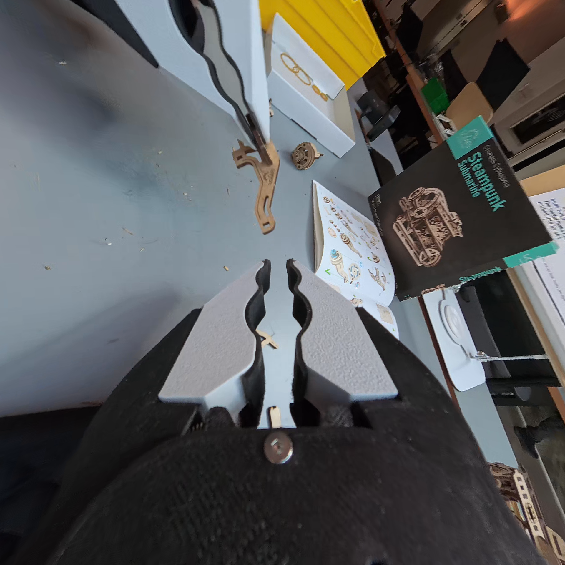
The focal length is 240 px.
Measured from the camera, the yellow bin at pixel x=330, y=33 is 41.7cm away.
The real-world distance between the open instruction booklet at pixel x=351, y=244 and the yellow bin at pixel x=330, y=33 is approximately 40.4cm.
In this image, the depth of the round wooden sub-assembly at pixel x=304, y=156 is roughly 30.8cm.
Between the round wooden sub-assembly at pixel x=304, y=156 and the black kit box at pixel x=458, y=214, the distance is 21.2cm.
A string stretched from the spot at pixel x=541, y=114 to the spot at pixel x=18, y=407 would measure 551.1cm.
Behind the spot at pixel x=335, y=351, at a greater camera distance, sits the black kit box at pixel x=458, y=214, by 22.8cm.
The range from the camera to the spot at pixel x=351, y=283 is 29.1cm.
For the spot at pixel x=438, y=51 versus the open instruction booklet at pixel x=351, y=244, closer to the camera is the open instruction booklet at pixel x=351, y=244.
